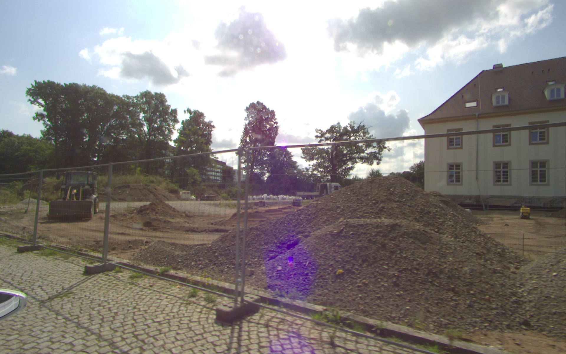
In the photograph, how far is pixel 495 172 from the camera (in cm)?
3052

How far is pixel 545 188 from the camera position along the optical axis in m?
28.4

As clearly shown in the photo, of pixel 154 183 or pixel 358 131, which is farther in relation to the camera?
pixel 358 131

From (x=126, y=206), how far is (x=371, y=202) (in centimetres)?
2109

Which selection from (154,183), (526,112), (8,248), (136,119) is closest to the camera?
(8,248)

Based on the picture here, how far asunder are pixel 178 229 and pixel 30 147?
88452mm

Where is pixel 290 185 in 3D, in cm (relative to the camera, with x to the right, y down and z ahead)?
(146, 65, 5911)

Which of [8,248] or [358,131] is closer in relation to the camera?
[8,248]

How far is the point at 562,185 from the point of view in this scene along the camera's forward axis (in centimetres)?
2772

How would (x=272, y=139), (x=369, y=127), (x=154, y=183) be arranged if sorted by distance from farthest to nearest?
(x=272, y=139), (x=369, y=127), (x=154, y=183)

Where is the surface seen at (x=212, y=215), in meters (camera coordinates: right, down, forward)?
(-5.47, 2.49, 22.50)

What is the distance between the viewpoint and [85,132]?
236 ft

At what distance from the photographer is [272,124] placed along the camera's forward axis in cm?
7432

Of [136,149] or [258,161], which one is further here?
[136,149]

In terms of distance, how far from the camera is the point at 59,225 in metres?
12.7

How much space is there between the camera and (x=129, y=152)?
7543 cm

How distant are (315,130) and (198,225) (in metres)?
62.0

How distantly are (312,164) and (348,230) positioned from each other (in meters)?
61.5

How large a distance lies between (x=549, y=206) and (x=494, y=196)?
4345 millimetres

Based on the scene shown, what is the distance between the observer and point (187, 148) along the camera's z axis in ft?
232

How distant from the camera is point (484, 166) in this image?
31059mm

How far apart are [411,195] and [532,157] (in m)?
30.8

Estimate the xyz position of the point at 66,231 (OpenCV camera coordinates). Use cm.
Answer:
(-868, 188, 1161)
